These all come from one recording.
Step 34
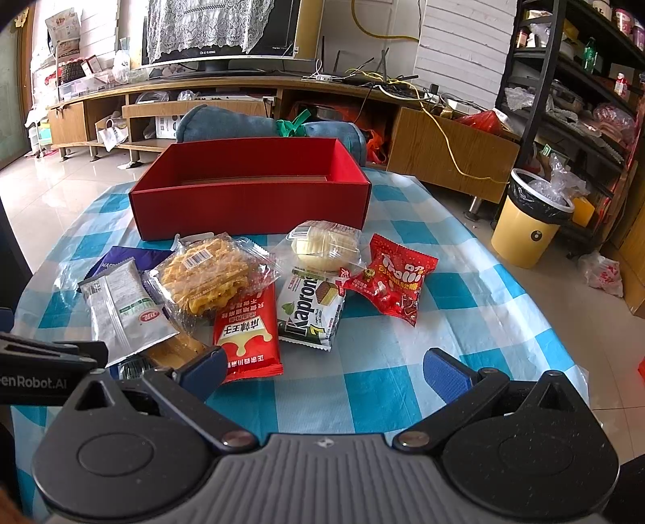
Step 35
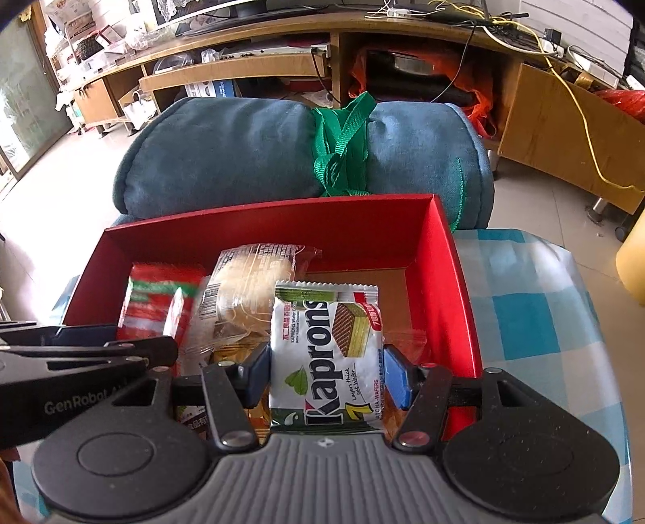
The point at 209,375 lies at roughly 9 cm from the camera.
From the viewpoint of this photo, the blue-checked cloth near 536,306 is 21 cm away.
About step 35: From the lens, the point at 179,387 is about 8 cm away.
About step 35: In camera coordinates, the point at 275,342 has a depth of 14 cm.
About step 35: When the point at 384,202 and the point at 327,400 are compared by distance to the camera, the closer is the point at 327,400.
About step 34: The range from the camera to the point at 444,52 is 91 cm.
